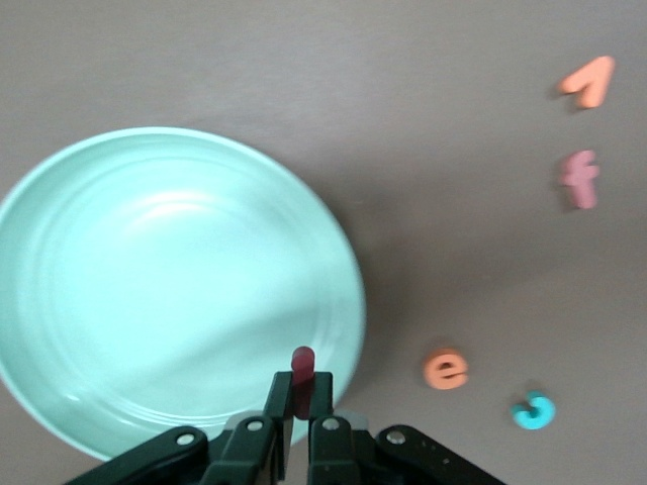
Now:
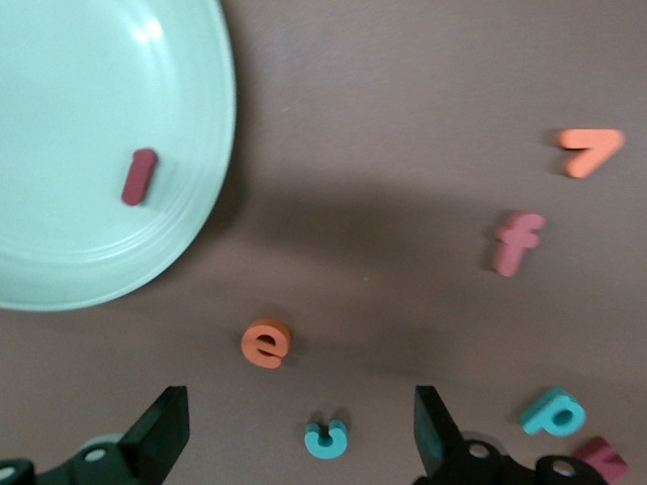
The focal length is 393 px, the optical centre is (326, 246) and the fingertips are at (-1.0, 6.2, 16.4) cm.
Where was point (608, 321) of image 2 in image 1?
out of view
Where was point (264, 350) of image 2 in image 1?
[448, 375]
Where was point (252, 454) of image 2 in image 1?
[483, 457]
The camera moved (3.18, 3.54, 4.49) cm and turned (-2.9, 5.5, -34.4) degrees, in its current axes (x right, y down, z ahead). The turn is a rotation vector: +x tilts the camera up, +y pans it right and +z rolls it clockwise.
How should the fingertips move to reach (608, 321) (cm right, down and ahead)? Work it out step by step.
Same point in image 1: out of view, so can't triangulate
Depth by eye ~ 20.7 cm
Right of the camera ~ 15.0 cm
Down from the camera ~ 4.0 cm
From the fingertips = (right, down, depth) - fingertips = (15.0, 4.0, 20.7) - (-1.0, 6.2, 16.4) = (16.0, -2.2, 4.3) cm
Would the fingertips close on that exact spot? no
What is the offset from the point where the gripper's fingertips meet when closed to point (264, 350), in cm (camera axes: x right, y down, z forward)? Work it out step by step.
Same point in image 1: (448, 375)
Lens distortion: small
Without the rotation = (448, 375) rotated by (2.9, -5.5, 34.4) degrees = (324, 386)
Shift in x = 324 - 264 = 60 px
Pixels from centre = 324 - 326 = -2 px
Depth = (focal length * move right - pixels from centre * move ahead) / shift = (393 * 3.18 - (-2) * 4.49) / 60 = (1249.74 - (-8.98)) / 60 = 1258.72 / 60 = 21.0 cm
Right of the camera = (x - centre x) * depth / focal length = (264 - 326) * 21.0 / 393 = -3.3 cm
Down from the camera = (y - centre y) * depth / focal length = (350 - 246) * 21.0 / 393 = 5.6 cm
From the fingertips = (right, down, depth) - fingertips = (-3.3, 5.6, 21.0) - (-1.0, 6.2, 16.4) = (-2.3, -0.6, 4.6) cm
Would the fingertips close on that exact spot? no
